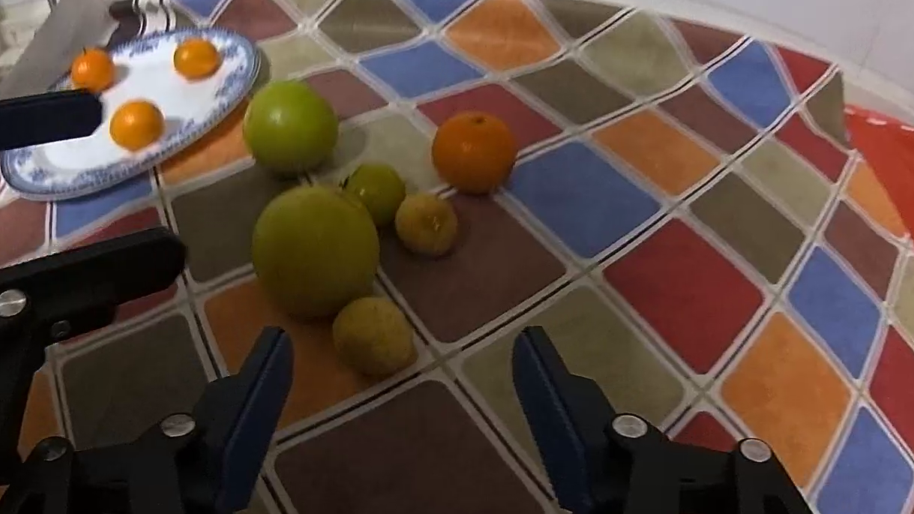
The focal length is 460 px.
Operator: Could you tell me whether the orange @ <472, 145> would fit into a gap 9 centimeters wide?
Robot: yes
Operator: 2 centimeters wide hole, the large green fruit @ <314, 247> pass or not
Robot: no
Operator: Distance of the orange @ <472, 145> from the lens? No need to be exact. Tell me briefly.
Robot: Seen from the camera, the orange @ <472, 145> lies at a depth of 21 centimeters.
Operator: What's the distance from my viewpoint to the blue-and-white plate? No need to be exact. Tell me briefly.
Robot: The depth of the blue-and-white plate is 25 centimeters.
